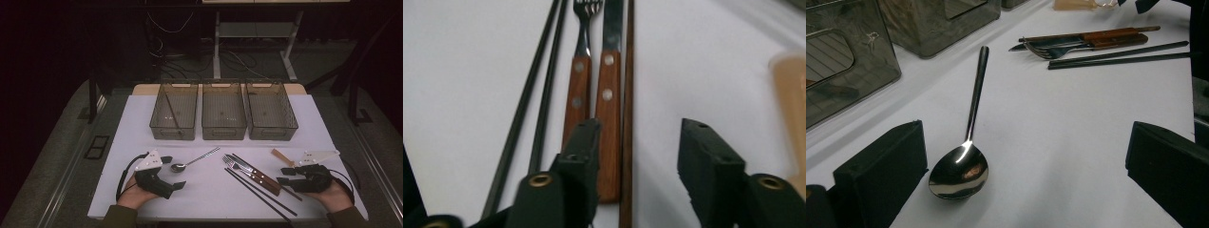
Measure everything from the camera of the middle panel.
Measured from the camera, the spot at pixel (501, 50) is 20 cm away.
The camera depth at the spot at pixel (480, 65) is 19 cm.
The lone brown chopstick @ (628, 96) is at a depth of 16 cm.
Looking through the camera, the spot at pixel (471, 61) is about 20 cm away.
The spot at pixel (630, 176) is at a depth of 14 cm.
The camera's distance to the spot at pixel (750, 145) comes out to 13 cm.
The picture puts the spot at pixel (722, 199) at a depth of 7 cm.
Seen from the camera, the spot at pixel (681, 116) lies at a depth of 15 cm.
